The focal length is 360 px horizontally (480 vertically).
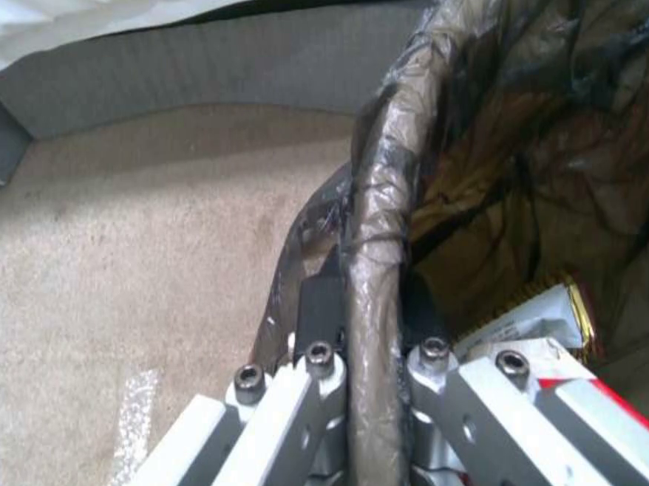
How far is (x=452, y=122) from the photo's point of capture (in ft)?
0.44

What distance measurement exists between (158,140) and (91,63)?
148mm

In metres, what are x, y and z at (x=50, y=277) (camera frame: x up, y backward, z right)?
(-0.044, -0.616, -0.471)

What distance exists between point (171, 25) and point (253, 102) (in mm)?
178

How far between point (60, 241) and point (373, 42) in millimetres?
607

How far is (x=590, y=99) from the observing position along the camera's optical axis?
0.494 ft

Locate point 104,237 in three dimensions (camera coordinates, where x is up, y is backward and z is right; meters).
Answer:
(0.007, -0.642, -0.392)

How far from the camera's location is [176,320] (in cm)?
56.4

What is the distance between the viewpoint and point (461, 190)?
174 millimetres

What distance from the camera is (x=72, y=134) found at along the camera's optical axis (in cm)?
76.3

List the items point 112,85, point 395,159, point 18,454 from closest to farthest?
point 395,159 < point 18,454 < point 112,85

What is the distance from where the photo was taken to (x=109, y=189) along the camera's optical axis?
2.264ft

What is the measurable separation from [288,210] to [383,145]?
1.720 feet

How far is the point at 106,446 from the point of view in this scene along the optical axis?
1.606 ft

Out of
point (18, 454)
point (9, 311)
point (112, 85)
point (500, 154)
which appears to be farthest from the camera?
point (112, 85)

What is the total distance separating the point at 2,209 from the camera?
692 mm

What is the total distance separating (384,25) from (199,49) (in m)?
0.34

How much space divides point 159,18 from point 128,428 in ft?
1.41

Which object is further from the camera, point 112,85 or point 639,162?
point 112,85

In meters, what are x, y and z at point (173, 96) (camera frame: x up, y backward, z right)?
(0.225, -0.745, -0.309)

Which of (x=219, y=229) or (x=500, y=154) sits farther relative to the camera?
(x=219, y=229)

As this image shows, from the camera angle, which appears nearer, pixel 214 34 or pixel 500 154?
pixel 500 154

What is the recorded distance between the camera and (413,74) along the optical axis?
0.12 metres
